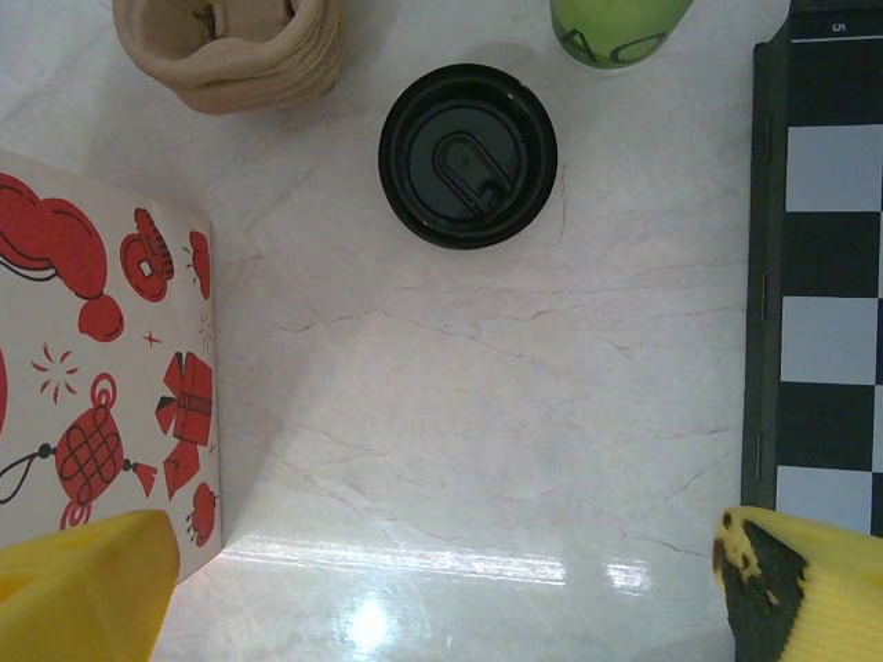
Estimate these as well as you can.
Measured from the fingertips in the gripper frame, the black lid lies 1.4 centimeters to the right, 3.7 centimeters up and 23.5 centimeters forward.
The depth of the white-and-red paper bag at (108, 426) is 22.7 centimeters.
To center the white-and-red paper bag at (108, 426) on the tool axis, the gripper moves 14.0 centimeters to the left and 6.3 centimeters down.
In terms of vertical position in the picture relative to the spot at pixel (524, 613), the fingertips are further up.
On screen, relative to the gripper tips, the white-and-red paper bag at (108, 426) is higher.
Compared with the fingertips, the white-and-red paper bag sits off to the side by 14.0 centimeters to the left.
